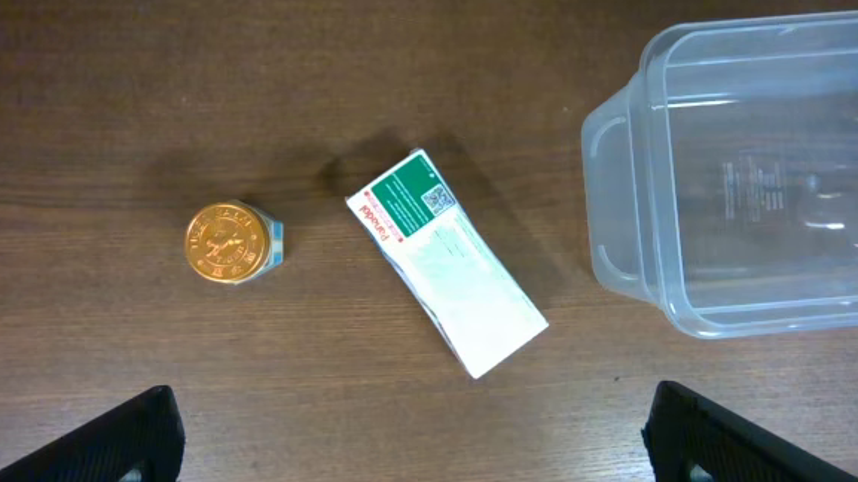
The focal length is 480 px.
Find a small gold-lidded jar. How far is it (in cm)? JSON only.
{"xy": [234, 232], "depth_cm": 23.3}
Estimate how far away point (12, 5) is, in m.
0.28
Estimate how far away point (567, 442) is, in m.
0.30
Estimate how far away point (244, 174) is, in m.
0.29
